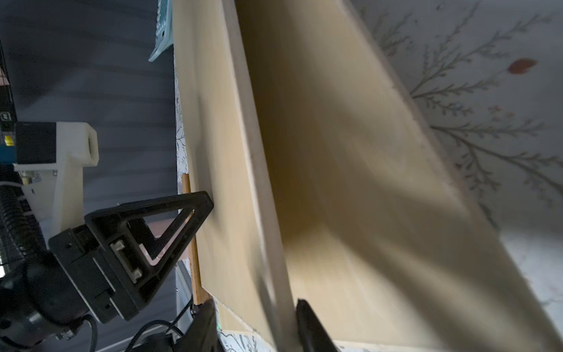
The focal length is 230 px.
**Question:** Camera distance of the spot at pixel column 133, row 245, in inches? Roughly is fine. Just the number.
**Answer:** 5

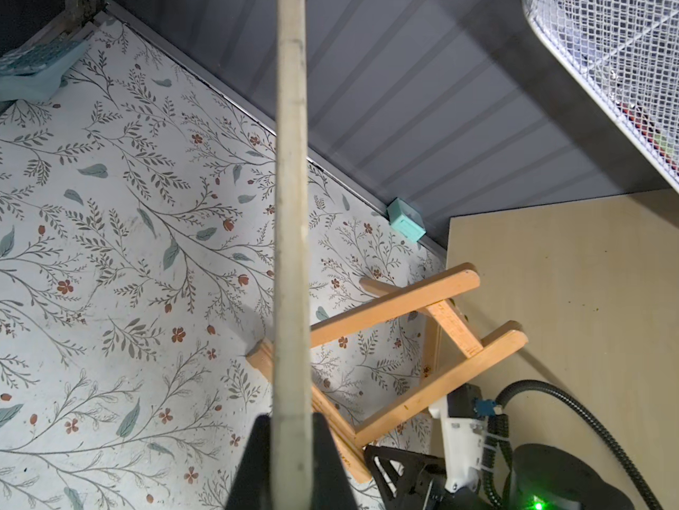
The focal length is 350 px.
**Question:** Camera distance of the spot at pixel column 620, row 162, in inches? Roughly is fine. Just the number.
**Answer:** 21

